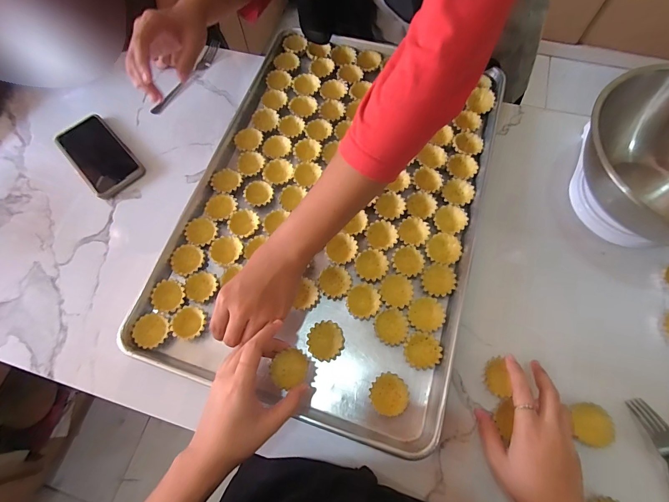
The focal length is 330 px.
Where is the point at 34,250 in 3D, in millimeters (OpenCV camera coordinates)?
(-435, 0, 484)

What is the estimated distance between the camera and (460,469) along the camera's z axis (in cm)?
37.3

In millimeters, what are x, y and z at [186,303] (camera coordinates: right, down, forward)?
(-196, 70, 441)

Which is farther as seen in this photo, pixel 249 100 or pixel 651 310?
pixel 249 100

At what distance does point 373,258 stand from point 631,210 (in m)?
0.301

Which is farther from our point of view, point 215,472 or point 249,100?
point 249,100

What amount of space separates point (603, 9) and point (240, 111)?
1.742 m

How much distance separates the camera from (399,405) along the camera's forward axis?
384 mm

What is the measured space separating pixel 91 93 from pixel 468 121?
0.677 meters

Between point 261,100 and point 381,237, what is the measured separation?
310mm

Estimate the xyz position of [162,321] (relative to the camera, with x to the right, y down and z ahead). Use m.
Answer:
(-0.228, 0.093, 0.442)

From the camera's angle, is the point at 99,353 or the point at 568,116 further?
the point at 568,116

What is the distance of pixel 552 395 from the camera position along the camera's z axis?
0.345 m

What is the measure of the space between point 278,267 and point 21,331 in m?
0.378

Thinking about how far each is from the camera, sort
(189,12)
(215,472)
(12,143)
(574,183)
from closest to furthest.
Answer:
(215,472), (189,12), (574,183), (12,143)

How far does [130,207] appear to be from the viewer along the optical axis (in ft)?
1.669

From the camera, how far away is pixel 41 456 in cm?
103.4

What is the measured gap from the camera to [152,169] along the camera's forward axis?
0.530m

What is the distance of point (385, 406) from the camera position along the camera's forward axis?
1.269ft

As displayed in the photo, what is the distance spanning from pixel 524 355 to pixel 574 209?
22.5 cm

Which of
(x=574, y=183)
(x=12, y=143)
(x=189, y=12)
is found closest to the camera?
(x=189, y=12)

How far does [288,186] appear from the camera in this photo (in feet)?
1.612

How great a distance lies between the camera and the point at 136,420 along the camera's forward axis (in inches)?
44.33
